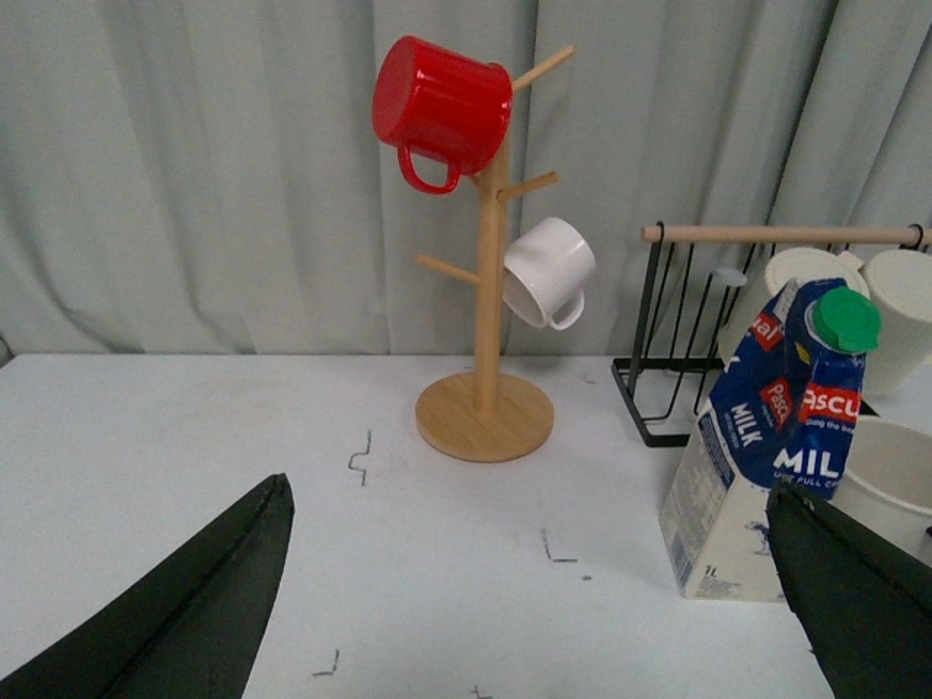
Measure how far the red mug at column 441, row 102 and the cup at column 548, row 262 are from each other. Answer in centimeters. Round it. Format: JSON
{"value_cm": 16}
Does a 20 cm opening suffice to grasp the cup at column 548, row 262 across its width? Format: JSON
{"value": true}
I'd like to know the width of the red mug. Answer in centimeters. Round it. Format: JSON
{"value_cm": 9}
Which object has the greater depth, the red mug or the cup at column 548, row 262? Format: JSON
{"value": "cup"}
